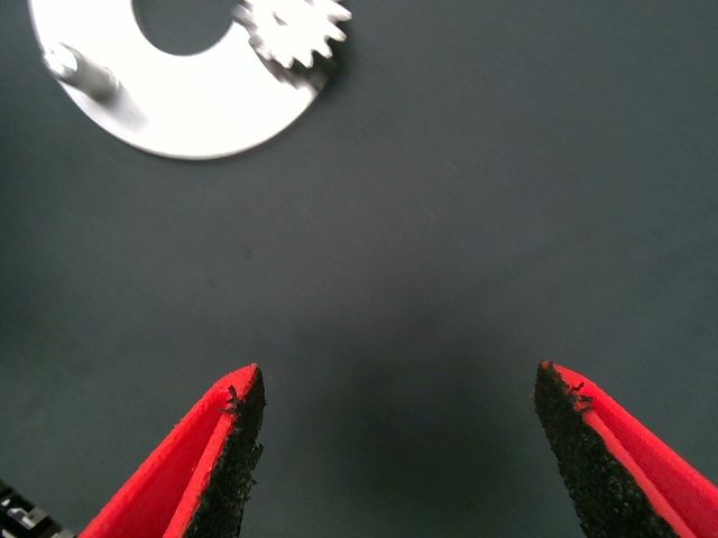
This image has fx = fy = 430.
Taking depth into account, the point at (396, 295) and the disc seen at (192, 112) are 121 mm apart.
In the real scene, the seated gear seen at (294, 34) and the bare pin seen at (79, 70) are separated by 85 mm, point to point.
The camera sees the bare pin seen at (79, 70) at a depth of 166 mm.
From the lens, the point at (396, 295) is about 199 mm away.
